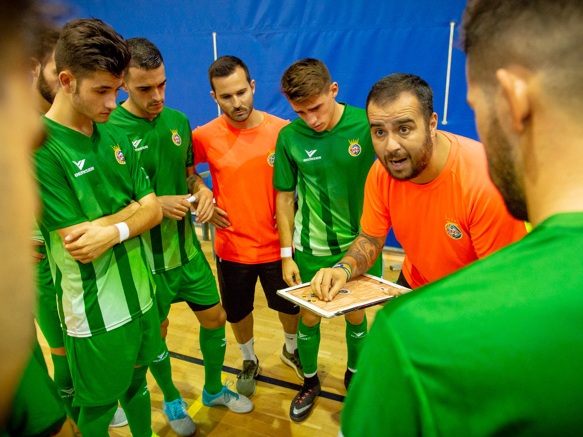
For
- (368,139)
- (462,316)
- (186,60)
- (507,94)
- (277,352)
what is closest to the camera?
(462,316)

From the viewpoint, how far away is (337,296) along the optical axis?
2.04 m

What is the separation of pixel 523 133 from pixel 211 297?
2.43m

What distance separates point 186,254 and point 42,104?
118cm

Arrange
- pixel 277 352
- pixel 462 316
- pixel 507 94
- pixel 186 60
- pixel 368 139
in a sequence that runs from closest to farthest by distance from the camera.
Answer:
pixel 462 316
pixel 507 94
pixel 368 139
pixel 277 352
pixel 186 60

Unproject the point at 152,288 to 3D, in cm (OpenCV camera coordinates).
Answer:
(-74, 37, 224)

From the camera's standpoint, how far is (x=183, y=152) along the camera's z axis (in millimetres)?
2845

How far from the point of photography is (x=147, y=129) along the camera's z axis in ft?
8.84

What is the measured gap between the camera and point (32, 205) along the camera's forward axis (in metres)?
0.47

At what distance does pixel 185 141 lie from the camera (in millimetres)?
2866

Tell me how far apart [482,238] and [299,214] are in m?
1.36

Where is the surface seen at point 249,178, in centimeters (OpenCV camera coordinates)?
(-29, -28, 292)

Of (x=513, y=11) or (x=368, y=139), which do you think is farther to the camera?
(x=368, y=139)

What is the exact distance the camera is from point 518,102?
622 millimetres

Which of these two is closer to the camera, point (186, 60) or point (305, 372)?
point (305, 372)

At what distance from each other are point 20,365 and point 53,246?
1.60 m

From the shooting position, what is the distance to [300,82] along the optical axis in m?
2.58

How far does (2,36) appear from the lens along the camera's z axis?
44cm

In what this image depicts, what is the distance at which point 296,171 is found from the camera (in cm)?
287

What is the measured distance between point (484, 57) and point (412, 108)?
1358mm

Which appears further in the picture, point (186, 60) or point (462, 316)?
point (186, 60)

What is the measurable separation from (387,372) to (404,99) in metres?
1.72

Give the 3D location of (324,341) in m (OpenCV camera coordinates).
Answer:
(0.28, 1.05, 3.59)
